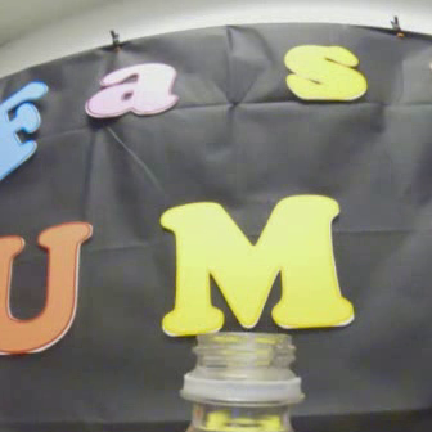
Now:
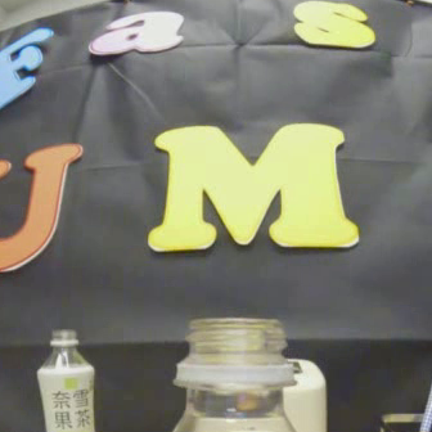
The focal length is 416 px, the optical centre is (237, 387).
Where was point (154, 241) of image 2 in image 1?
[168, 326]
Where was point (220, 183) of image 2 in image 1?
[224, 265]
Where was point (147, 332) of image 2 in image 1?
[168, 411]
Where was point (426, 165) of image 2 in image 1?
[417, 232]
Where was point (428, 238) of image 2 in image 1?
[418, 311]
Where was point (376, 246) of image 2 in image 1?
[369, 322]
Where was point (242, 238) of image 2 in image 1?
[247, 322]
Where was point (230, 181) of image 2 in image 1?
[234, 263]
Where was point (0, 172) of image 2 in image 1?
[15, 249]
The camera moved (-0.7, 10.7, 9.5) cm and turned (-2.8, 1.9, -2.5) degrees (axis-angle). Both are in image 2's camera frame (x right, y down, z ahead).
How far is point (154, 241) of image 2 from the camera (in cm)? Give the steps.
In image 1: (168, 326)
Lens distortion: too large to triangulate
Estimated depth ≈ 64.8 cm
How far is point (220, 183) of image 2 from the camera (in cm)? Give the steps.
In image 1: (224, 265)
Lens distortion: too large to triangulate
Estimated depth ≈ 63.5 cm
